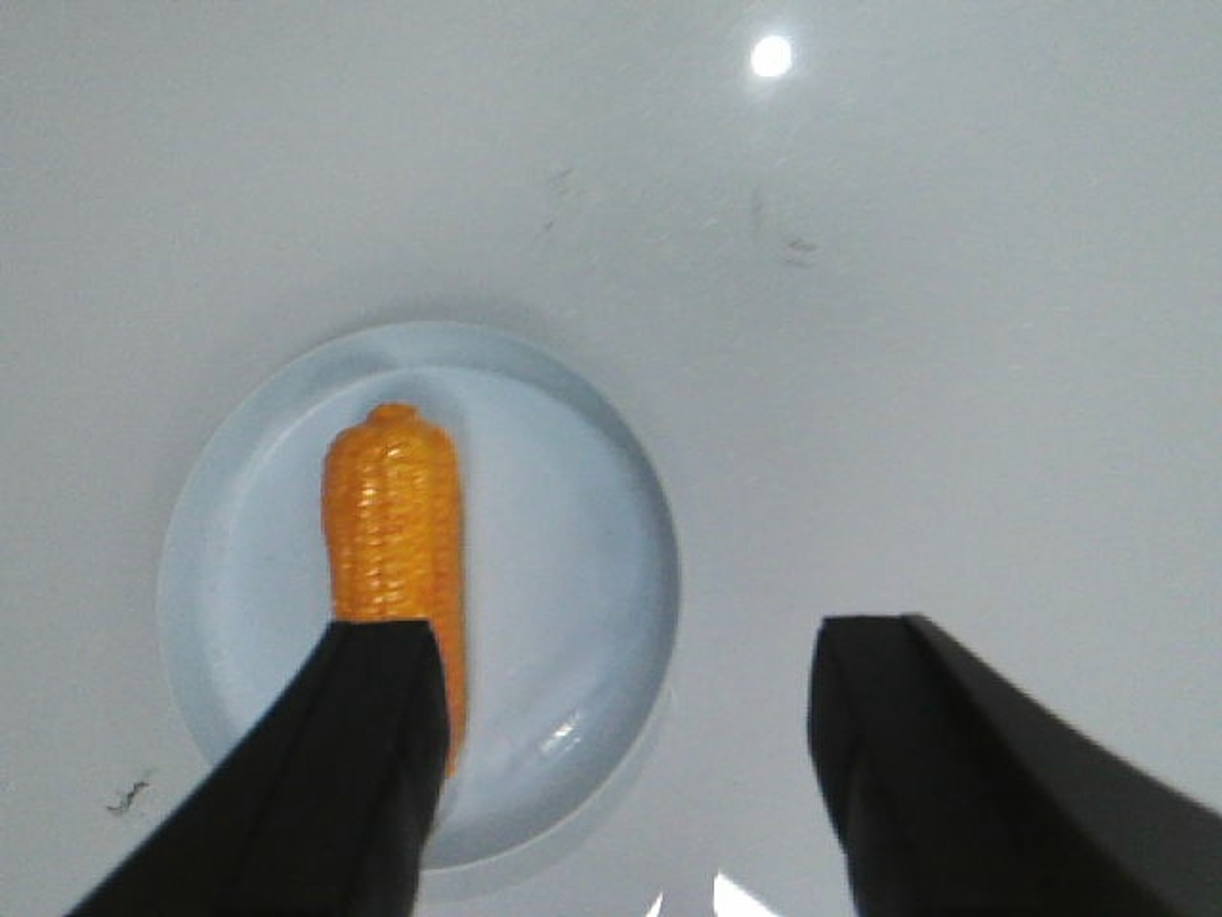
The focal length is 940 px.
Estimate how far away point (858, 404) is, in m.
0.33
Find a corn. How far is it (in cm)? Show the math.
Location: (392, 501)
Opposite edges: (332, 590), (460, 587)
Size in pixels = sqrt((460 - 332)^2 + (590 - 587)^2) = 128 px
True size ≈ 4.1 cm
Depth = focal length * true size / size in pixels = 940 * 4.1 / 128 = 30.1 cm
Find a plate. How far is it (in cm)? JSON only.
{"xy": [569, 554], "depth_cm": 33.5}
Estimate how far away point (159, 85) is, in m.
0.37
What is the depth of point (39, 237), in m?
0.37
